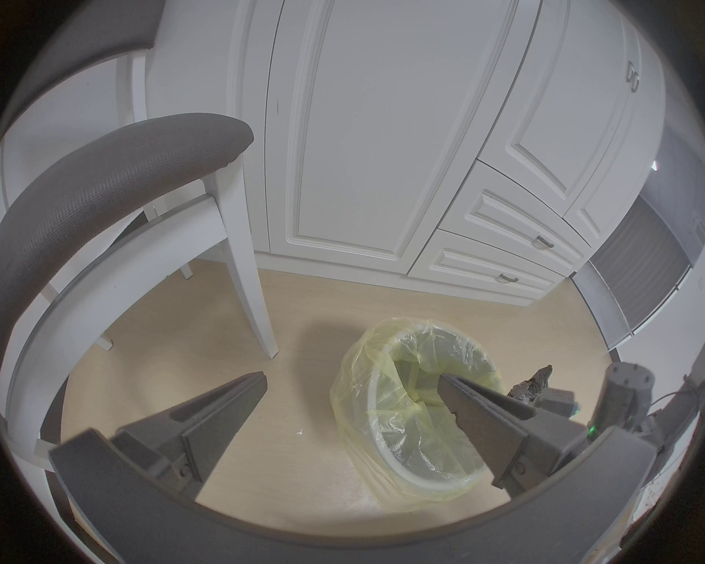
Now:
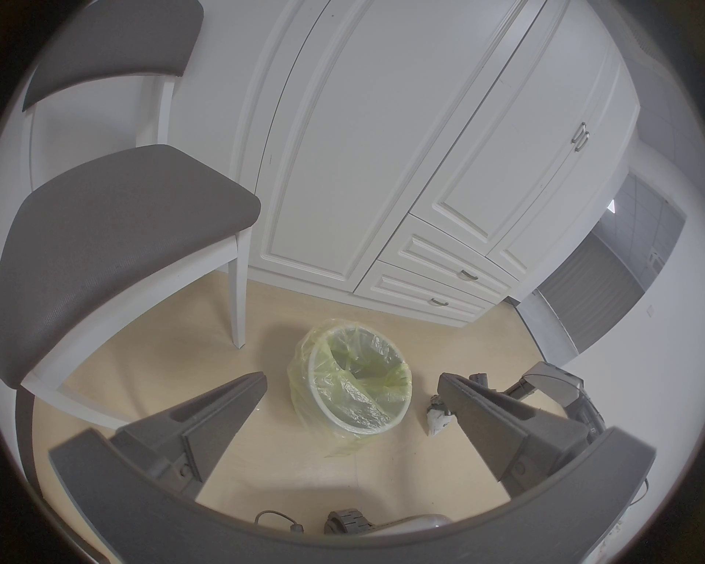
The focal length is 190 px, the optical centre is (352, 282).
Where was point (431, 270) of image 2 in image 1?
[503, 238]
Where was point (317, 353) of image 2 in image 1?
[380, 378]
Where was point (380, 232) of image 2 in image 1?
[440, 189]
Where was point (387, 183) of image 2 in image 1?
[445, 117]
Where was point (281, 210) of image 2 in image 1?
[303, 174]
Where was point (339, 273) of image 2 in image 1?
[389, 251]
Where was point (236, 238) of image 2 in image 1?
[215, 201]
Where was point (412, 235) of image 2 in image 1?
[482, 190]
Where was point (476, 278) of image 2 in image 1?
[551, 245]
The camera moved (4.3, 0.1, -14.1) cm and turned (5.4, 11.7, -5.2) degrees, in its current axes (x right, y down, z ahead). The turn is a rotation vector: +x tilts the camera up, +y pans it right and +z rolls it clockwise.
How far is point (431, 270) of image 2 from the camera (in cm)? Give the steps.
Same point in image 1: (503, 238)
Lens distortion: too large to triangulate
Depth by eye ≈ 67.1 cm
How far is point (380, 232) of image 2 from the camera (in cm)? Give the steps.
Same point in image 1: (440, 189)
Lens distortion: too large to triangulate
Depth by eye ≈ 54.7 cm
